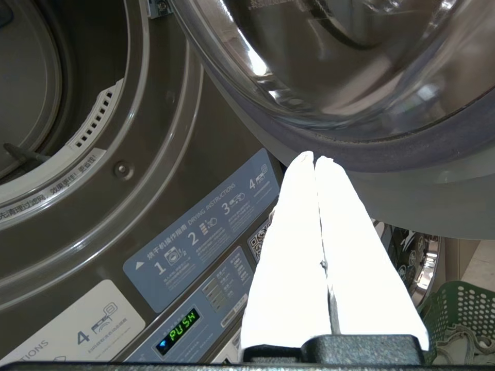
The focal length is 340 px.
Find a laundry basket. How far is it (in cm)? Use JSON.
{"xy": [462, 304], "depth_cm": 130.5}
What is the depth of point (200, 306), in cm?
50.4
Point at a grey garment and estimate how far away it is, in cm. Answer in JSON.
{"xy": [465, 348], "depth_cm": 130.8}
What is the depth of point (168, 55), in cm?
43.4
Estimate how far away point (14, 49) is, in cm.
81.1
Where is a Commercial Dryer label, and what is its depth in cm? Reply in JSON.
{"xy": [171, 260], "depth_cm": 45.7}
